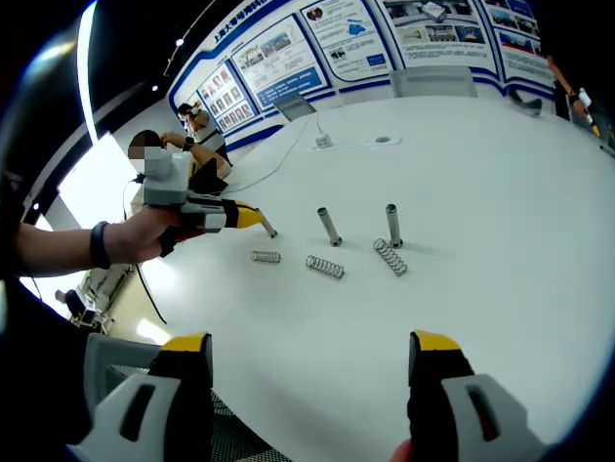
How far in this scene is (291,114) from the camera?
1793 millimetres

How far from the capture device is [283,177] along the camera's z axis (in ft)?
1.680

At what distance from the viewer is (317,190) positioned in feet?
1.285

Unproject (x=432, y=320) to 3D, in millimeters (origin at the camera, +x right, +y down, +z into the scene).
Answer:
(115, 82, 150)

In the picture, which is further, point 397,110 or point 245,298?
point 397,110

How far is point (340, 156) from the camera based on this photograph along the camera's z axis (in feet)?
1.539

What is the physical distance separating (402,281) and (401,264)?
0.061 ft

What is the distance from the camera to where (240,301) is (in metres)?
0.267

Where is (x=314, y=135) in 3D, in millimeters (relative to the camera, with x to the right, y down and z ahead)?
(25, -349, 691)

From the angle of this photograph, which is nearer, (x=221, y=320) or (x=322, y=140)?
(x=221, y=320)

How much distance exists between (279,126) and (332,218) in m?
2.815

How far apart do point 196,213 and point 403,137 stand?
1.551 ft

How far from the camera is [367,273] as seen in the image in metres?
0.220

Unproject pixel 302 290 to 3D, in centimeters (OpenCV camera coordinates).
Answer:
(-0.7, 7.2, 24.0)

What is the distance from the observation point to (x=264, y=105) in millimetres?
2482

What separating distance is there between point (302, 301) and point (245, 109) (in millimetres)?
3263

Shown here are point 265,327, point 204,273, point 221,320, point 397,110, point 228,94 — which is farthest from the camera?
point 228,94

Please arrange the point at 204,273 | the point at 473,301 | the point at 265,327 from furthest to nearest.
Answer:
1. the point at 204,273
2. the point at 265,327
3. the point at 473,301

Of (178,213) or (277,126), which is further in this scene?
(277,126)

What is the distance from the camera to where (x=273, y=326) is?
0.217 meters

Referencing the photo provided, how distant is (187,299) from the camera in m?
0.321

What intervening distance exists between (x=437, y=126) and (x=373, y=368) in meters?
0.565

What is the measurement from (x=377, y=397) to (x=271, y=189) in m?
0.461
